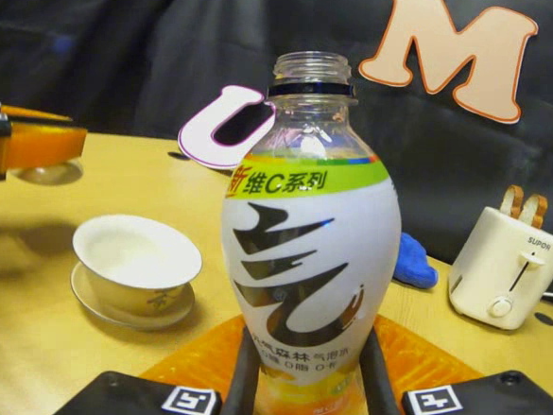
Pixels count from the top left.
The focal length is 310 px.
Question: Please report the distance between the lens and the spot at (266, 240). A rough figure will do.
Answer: Estimated at 3 in.

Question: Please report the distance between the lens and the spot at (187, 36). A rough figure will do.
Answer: Estimated at 35 in.

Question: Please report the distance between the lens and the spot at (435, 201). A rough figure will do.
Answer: Estimated at 24 in.

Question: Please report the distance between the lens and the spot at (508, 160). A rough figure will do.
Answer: Estimated at 20 in.

